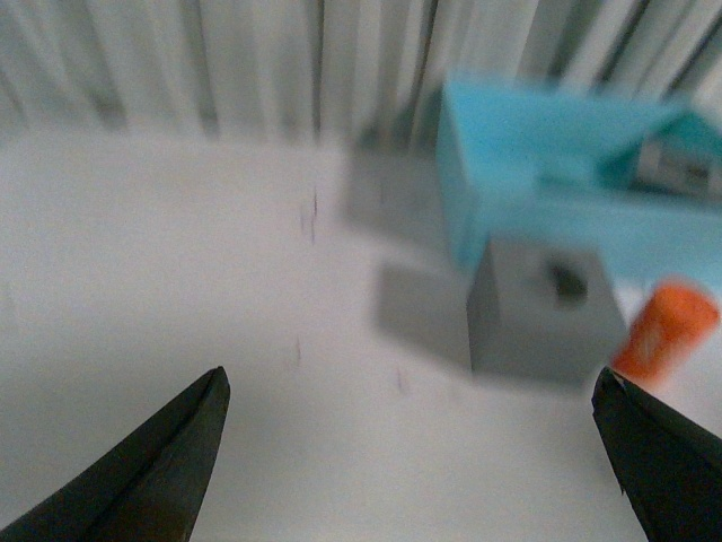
between the cylinder seen at (666, 332) and the box seen at (530, 169) which is further from camera -> box
Work out how far the round-recess cube seen at (544, 308) is from the camera's viewpoint. [millimeters] No need to be exact. -> 336
How long would a straight line from the box seen at (530, 169) to the cylinder seen at (666, 332) be? [millimeters] No need to be exact. -> 320
